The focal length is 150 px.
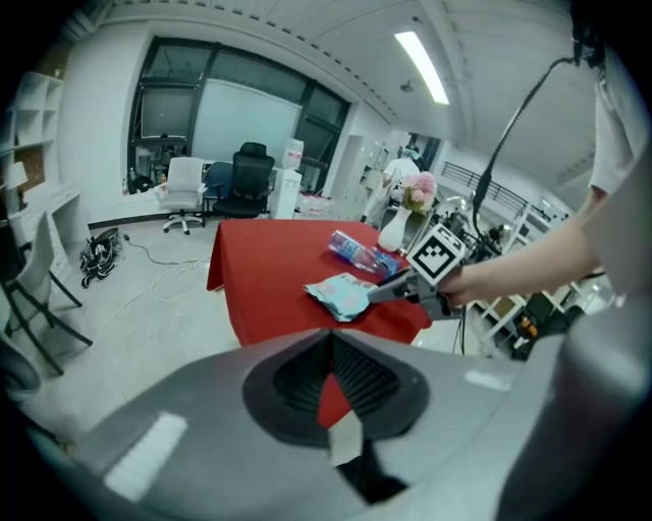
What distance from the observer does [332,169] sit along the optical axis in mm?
3099

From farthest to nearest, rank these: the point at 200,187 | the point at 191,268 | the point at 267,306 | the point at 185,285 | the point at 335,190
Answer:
the point at 335,190
the point at 200,187
the point at 191,268
the point at 185,285
the point at 267,306

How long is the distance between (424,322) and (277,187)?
247.9cm

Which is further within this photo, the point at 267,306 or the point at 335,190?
the point at 335,190

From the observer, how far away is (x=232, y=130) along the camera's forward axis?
1.730 metres

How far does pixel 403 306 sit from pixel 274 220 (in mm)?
537

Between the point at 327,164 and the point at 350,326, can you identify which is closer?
the point at 350,326

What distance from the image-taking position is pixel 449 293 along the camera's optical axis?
22.2 centimetres

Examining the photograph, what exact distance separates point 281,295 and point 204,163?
8.812 feet

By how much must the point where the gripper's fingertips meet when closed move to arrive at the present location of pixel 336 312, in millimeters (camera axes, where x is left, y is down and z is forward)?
(-10, 59, 166)

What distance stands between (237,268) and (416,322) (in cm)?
43.8

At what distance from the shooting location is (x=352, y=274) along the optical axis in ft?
1.410

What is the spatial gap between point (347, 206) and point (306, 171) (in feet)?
3.855

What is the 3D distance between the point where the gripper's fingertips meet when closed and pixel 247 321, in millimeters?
185

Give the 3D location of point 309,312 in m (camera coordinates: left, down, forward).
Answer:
(0.033, 0.112, 0.275)

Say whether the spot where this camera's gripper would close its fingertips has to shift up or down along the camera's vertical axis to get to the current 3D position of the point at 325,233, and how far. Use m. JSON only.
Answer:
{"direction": "up", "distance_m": 0.133}

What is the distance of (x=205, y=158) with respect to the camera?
67.14 inches

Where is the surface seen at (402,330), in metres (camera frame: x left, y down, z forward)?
(-0.166, 0.170, 0.296)

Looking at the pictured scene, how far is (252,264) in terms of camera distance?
33.8 centimetres

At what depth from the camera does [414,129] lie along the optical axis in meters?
2.742

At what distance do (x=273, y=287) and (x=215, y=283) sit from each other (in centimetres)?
45.6

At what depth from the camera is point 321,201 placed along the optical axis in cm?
293.3

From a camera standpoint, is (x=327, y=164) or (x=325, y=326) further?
(x=327, y=164)

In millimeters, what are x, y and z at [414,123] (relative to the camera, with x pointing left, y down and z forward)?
(-2053, -3064, 2682)

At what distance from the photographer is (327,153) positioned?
300.3cm

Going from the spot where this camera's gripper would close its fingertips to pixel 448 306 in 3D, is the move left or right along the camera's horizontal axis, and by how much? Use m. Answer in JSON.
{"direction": "right", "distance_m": 0.209}

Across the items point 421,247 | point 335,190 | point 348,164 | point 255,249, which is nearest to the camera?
point 421,247
